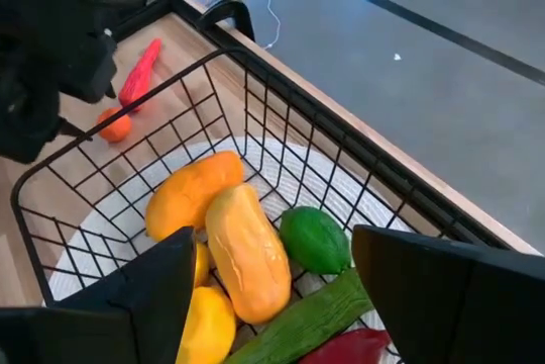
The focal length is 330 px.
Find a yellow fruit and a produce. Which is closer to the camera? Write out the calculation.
Yellow fruit: at (209, 332), depth ≈ 24.5 cm
Produce: at (314, 238), depth ≈ 27.1 cm
Comparison: 24.5 < 27.1
Closer to the camera: yellow fruit
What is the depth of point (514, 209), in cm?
117.4
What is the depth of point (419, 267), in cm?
7.3
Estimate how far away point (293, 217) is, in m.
0.287
